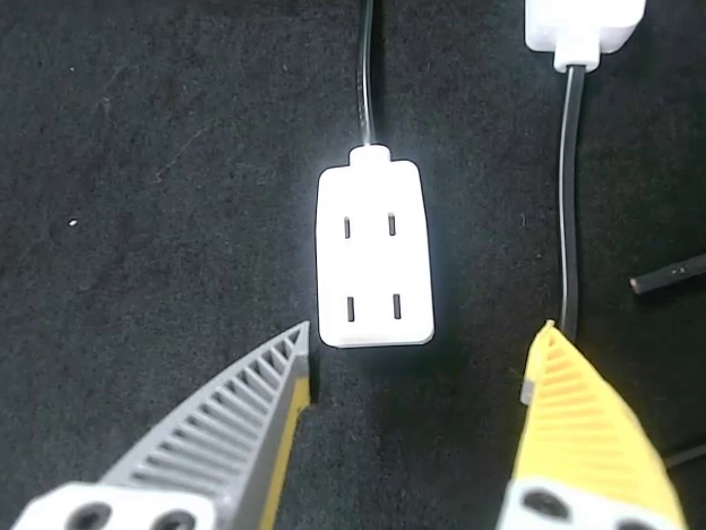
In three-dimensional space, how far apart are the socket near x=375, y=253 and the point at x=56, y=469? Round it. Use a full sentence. The 3D distance between the socket near x=375, y=253 and the point at x=56, y=469 comes to 5 inches.
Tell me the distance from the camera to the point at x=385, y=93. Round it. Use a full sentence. In camera coordinates, the point at x=385, y=93 has a depth of 6 inches.
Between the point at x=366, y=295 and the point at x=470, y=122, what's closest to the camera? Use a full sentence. The point at x=366, y=295 and the point at x=470, y=122 differ in depth, and the closer of them is the point at x=366, y=295.
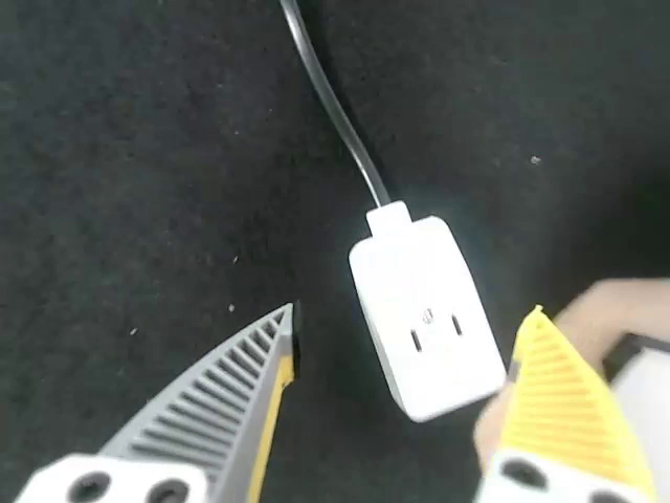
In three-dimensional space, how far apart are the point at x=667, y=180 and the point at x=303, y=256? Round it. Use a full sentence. The 3D distance between the point at x=667, y=180 and the point at x=303, y=256 comes to 5 inches.
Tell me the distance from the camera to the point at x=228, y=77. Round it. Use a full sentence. In camera coordinates, the point at x=228, y=77 has a depth of 6 inches.
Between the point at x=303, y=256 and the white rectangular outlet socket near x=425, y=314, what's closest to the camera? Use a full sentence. The point at x=303, y=256 and the white rectangular outlet socket near x=425, y=314 differ in depth, and the closer of them is the white rectangular outlet socket near x=425, y=314.
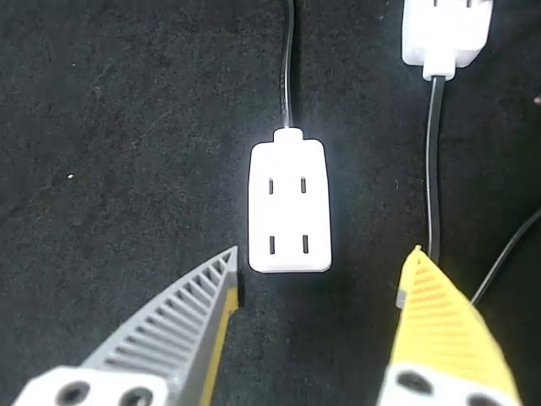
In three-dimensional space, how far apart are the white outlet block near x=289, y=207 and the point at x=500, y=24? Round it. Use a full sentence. The 3D distance between the white outlet block near x=289, y=207 and the point at x=500, y=24 comes to 5 inches.
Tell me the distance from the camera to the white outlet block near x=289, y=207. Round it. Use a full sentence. In camera coordinates, the white outlet block near x=289, y=207 has a depth of 5 inches.
